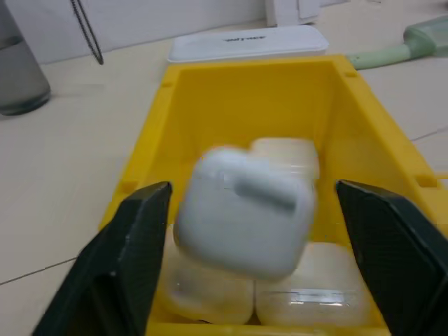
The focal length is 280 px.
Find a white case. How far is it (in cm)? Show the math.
Pixel: (245, 210)
Endpoints: (185, 193), (307, 236)
Apparent size = sqrt((307 - 185)**2 + (236 - 193)**2) = 129 px
Actual size ~ 4.4 cm
Distance = focal length * actual size / apparent size = 280 * 4.4 / 129 = 9.6 cm
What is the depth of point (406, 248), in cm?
6.1
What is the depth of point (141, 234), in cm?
6.8
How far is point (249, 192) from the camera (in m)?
0.091
